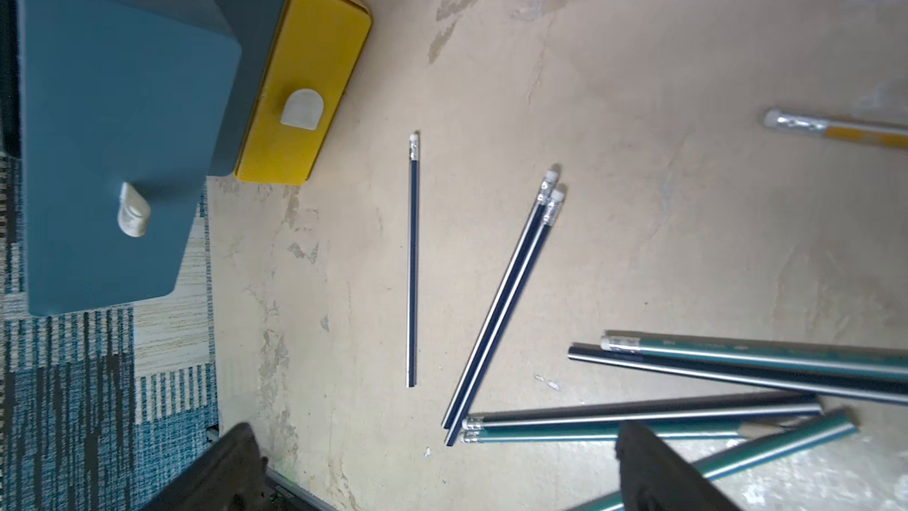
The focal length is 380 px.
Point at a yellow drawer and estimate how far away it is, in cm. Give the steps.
Pixel: (322, 34)
Endpoints: (264, 77), (339, 100)
Size in pixels = √((339 − 264)² + (100 − 77)²) = 78 px
Actual size ≈ 6.7 cm
Distance from the camera = focal length × actual size / size in pixels = 380 × 6.7 / 78 = 32.6 cm
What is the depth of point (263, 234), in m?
0.513
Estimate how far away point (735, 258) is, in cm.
16.8
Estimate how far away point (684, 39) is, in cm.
18.0
